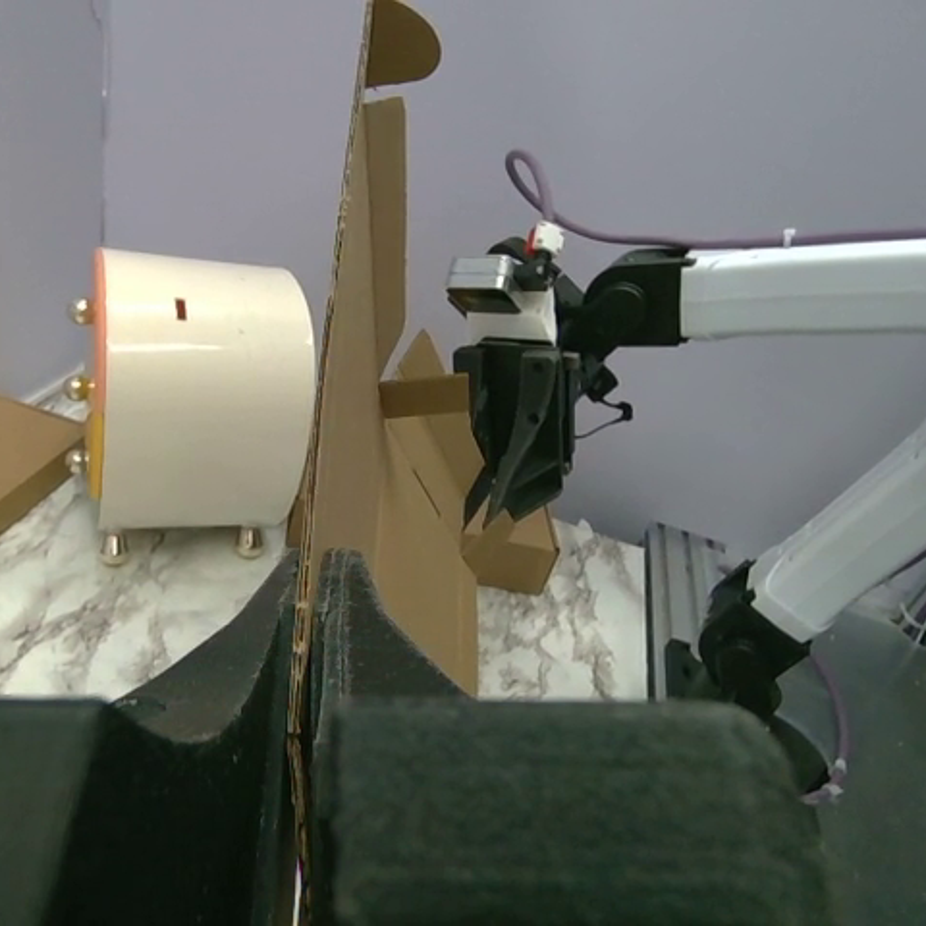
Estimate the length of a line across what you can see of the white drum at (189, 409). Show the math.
True size ≈ 22.5 cm
Endpoints: (184, 525), (197, 261)
Size in pixels = √((197 - 184)² + (525 - 261)²) = 264 px
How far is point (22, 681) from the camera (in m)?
0.562
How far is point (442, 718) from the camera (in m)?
0.033
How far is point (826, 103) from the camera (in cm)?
67.0
